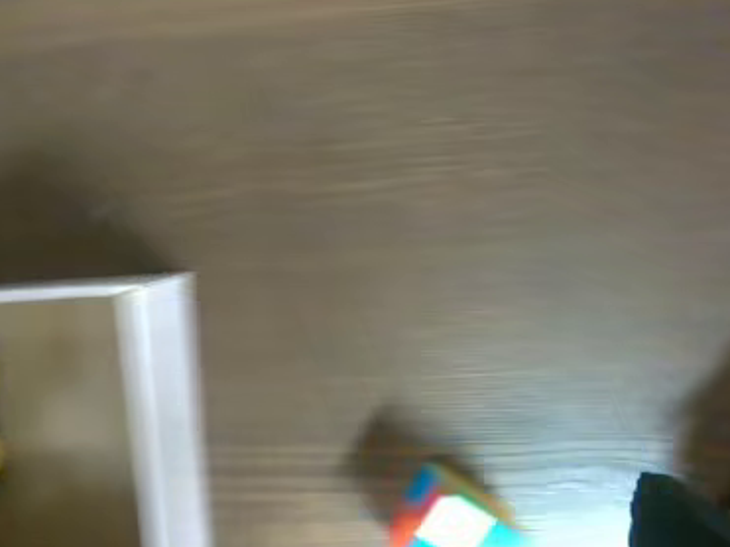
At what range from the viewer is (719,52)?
14.68 inches

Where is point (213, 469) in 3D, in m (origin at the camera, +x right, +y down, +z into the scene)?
(-0.089, 0.115, 0.365)

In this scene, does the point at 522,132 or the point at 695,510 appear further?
the point at 522,132

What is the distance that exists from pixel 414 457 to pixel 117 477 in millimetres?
174

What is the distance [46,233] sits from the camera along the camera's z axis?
35.2 cm

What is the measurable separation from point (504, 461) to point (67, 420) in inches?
10.02

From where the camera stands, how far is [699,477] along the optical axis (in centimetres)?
38.3

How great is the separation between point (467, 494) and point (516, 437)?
5.1 cm

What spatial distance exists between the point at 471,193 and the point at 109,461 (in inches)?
10.22

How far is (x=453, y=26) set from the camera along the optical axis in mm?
363

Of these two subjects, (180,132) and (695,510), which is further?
(180,132)

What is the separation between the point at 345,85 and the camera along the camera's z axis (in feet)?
1.181

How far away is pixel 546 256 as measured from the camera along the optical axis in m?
0.372

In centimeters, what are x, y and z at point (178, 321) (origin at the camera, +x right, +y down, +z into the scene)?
(-10.2, 2.6, 33.9)

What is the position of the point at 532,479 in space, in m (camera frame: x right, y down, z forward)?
(0.094, 0.118, 0.377)

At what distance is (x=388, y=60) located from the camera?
36.1 centimetres

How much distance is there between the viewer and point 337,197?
1.189 ft

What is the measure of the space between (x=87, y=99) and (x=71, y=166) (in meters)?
0.039

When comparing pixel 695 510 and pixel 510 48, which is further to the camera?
pixel 510 48

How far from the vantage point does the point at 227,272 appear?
36.0cm

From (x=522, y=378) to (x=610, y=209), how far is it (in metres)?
0.106
